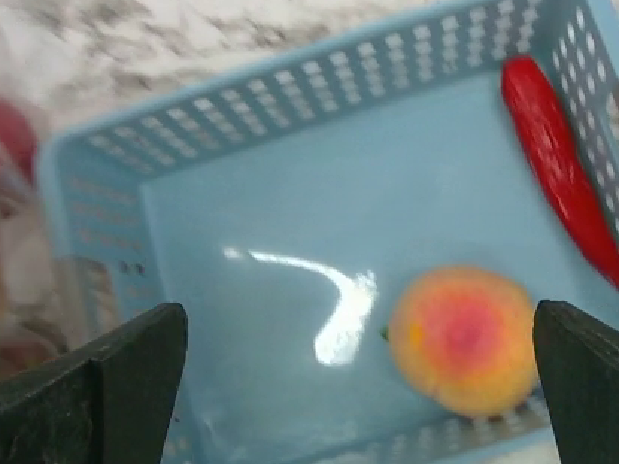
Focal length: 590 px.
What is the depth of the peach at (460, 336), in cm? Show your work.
Physical span ≈ 7.3 cm
Opposite edges: (456, 265), (466, 416)
Span in pixels = √((466 − 456)² + (416 − 265)²) = 151 px
Depth = focal length × physical span / span in pixels = 590 × 7.3 / 151 = 28.5 cm
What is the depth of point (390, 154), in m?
0.361
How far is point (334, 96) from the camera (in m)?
0.335
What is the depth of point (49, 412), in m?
0.087
